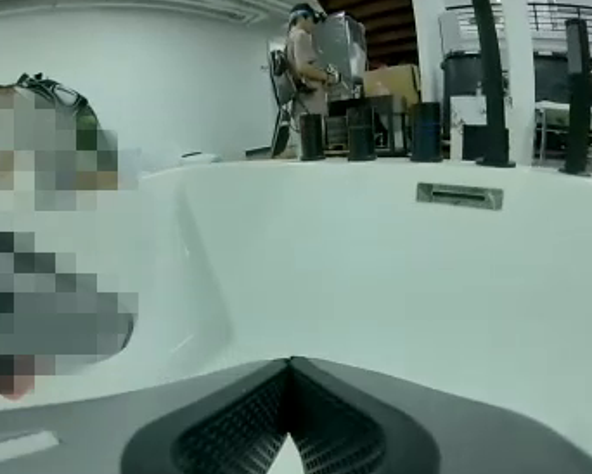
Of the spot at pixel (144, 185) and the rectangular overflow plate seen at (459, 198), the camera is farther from the spot at pixel (144, 185).
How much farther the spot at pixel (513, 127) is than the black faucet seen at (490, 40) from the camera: 1.30 m.
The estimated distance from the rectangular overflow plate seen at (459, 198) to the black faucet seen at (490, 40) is 0.21 m.
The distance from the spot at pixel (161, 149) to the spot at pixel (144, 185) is 2.97 m.
